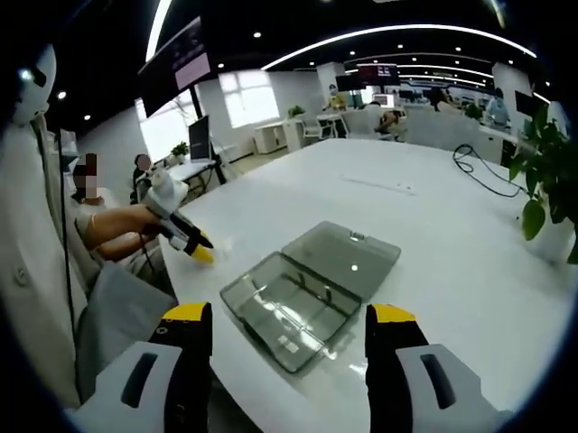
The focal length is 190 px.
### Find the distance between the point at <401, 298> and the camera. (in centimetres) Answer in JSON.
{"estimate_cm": 22.3}

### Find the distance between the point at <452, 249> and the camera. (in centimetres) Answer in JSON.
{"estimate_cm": 25.4}

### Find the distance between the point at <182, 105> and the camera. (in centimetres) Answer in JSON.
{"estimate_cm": 345.5}

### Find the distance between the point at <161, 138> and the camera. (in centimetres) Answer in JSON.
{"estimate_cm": 342.3}

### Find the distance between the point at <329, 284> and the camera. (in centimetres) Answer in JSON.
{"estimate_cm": 23.6}

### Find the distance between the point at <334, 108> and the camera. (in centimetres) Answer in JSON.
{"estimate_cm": 369.3}

